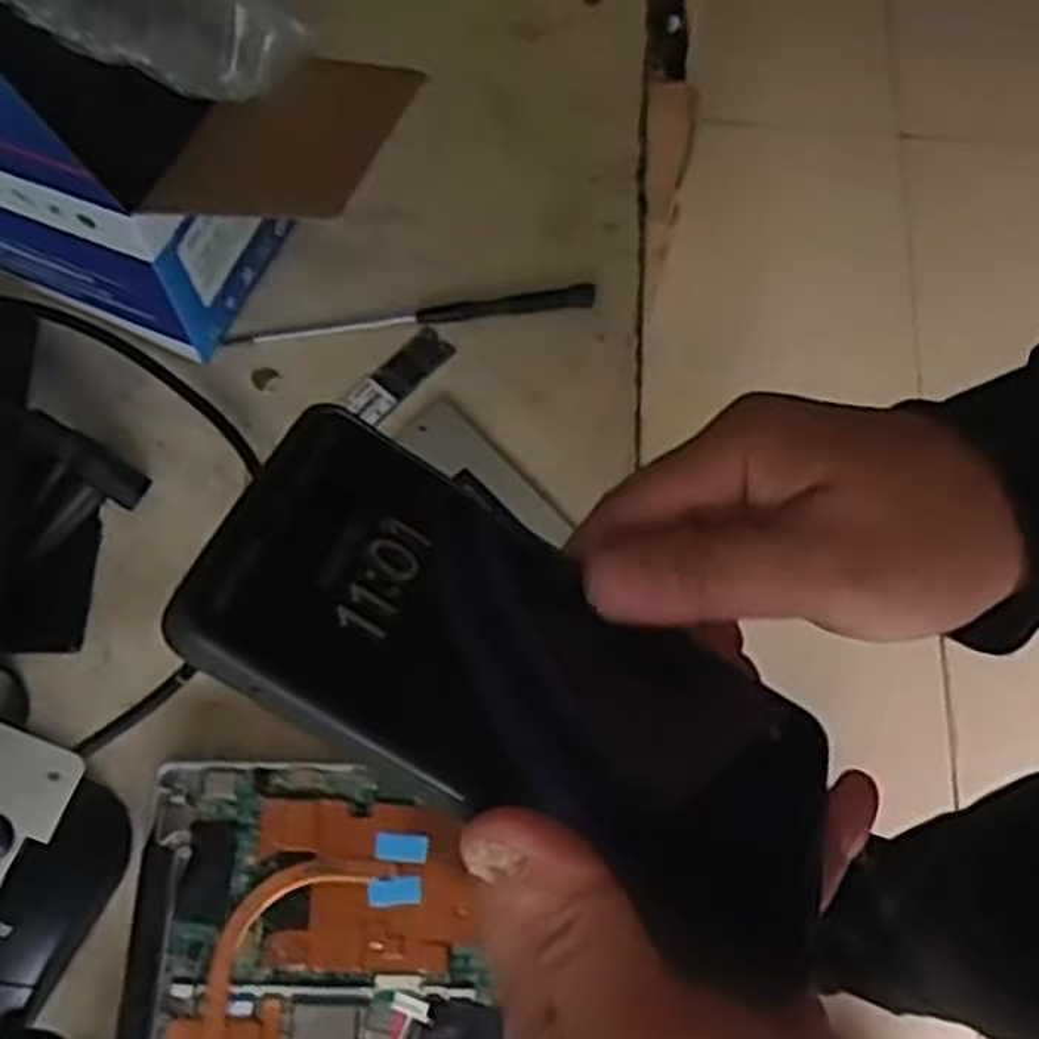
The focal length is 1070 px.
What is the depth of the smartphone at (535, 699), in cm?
25.0
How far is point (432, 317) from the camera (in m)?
0.543
